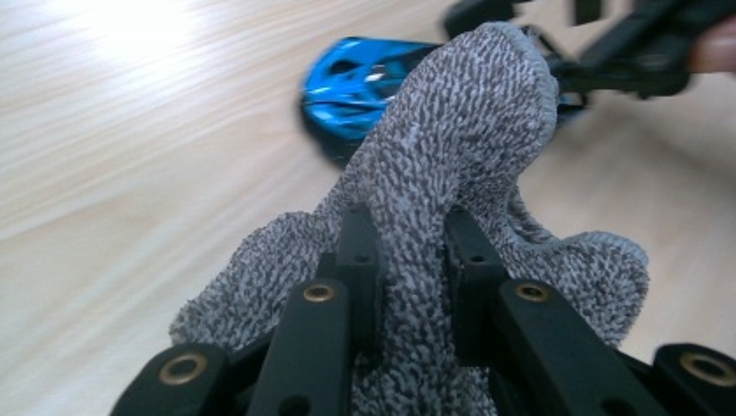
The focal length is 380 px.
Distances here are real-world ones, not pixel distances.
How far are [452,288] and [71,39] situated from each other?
0.742 feet

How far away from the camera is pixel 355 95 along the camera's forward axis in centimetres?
18.1

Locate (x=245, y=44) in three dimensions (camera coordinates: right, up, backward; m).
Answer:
(-0.069, 0.092, -0.214)

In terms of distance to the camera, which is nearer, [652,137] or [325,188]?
[325,188]

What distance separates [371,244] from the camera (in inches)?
2.94

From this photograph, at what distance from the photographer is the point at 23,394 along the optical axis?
0.12 m

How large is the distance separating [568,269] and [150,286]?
0.14m

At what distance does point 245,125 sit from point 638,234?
0.21 metres

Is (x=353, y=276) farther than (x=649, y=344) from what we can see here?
No

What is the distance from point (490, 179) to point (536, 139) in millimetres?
13

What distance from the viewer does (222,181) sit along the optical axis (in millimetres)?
167

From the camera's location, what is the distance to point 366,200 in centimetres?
8.8

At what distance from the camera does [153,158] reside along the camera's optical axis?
0.543ft

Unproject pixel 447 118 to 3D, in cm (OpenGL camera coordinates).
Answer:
(1.8, 2.0, -8.6)

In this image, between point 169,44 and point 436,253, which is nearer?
point 436,253

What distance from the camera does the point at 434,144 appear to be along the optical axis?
0.277 feet

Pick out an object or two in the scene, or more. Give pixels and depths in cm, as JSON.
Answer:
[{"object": "grey knitted cloth", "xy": [469, 130], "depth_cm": 8.6}]

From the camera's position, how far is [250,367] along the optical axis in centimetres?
6.3
